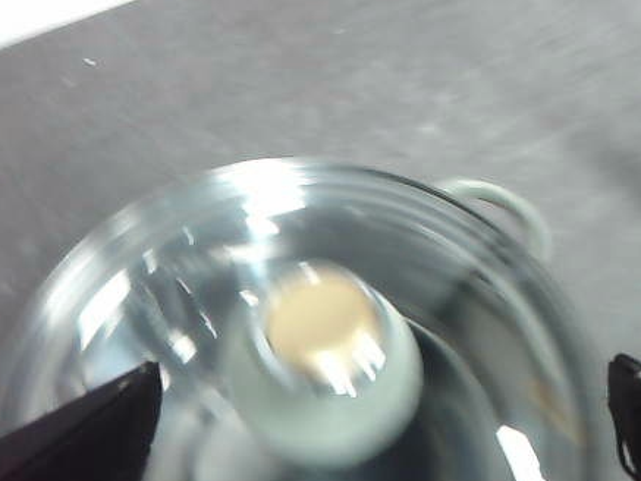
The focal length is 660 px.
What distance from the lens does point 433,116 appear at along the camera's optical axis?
0.562 metres

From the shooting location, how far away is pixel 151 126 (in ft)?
1.802

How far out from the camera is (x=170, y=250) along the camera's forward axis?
0.318 m

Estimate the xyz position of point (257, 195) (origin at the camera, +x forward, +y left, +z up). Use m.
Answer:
(0.335, 0.031, 0.022)

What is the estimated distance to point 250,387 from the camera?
24.3 cm

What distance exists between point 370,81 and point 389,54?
4.0 cm

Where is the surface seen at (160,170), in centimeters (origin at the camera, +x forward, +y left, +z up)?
(52.2, 12.1, 5.3)

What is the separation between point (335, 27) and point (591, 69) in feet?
0.797

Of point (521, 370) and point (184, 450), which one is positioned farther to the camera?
point (184, 450)

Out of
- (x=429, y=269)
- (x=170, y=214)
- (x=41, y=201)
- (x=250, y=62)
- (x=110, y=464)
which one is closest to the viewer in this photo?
(x=110, y=464)

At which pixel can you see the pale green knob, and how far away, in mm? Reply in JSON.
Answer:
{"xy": [324, 360], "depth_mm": 222}

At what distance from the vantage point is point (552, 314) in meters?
0.306

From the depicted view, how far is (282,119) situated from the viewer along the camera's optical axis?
0.558 m

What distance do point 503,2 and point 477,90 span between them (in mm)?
138

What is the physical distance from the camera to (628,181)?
0.521m

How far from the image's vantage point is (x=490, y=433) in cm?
35.0

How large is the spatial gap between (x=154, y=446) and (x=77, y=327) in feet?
0.282

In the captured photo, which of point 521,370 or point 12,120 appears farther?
point 12,120
